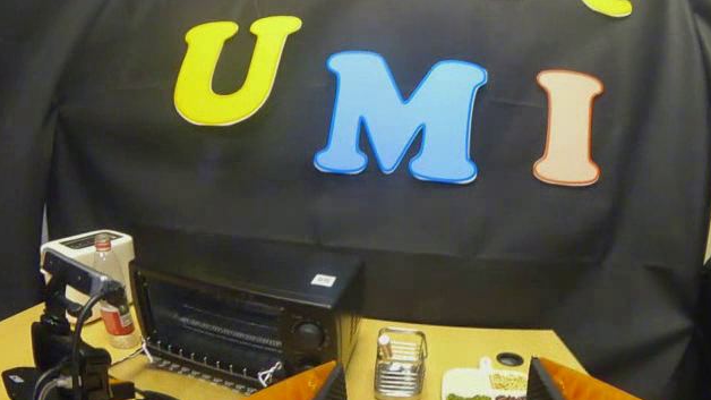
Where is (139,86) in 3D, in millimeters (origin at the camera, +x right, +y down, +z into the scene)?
(-617, -350, 833)

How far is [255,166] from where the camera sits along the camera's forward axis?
798 millimetres

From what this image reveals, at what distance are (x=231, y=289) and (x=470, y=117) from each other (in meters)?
0.576

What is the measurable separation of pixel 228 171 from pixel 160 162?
219 mm

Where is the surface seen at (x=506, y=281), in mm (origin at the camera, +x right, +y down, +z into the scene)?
(314, 196, 699)

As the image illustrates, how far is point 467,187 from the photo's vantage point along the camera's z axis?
713mm

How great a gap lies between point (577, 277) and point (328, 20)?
0.872 m

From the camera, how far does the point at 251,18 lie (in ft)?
2.594

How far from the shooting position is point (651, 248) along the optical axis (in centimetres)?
60.8

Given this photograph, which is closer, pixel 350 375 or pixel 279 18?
pixel 350 375

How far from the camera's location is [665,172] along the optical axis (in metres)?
0.600

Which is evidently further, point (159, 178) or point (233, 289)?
point (159, 178)

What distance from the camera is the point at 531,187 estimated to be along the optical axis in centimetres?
68.6

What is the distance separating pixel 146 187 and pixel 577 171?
1047 millimetres

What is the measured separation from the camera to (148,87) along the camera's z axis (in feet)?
2.721

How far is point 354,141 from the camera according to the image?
75.0 centimetres

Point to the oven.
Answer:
(239, 315)
